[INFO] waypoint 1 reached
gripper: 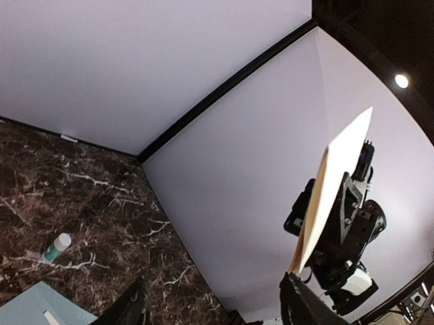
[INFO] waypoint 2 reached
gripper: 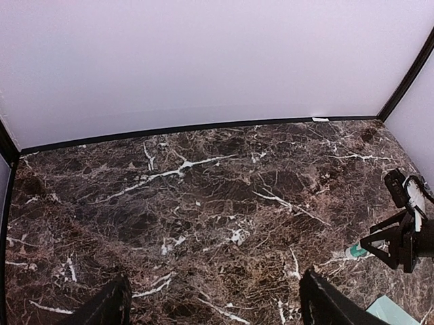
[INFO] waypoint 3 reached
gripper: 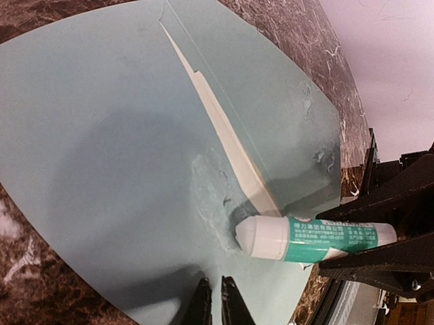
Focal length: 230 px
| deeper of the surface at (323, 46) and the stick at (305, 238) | The surface at (323, 46) |
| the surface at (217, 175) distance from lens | 4.3 in |
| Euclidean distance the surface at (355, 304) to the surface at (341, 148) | 9.6 in |
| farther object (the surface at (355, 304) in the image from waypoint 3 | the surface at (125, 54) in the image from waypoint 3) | The surface at (355, 304) in the image from waypoint 3 |
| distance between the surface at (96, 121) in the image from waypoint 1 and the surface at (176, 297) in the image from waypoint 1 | 22.6 in |
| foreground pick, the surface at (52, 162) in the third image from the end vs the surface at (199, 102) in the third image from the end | The surface at (52, 162) in the third image from the end |
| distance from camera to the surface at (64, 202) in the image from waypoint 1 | 18.2 in |
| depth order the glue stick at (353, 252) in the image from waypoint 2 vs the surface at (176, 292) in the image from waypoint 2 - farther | The glue stick at (353, 252) in the image from waypoint 2 |
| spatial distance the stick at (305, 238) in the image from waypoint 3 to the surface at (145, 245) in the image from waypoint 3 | 2.7 in |
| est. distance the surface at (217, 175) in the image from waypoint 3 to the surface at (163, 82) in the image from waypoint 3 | 1.9 in |
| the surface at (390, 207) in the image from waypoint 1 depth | 23.7 in |
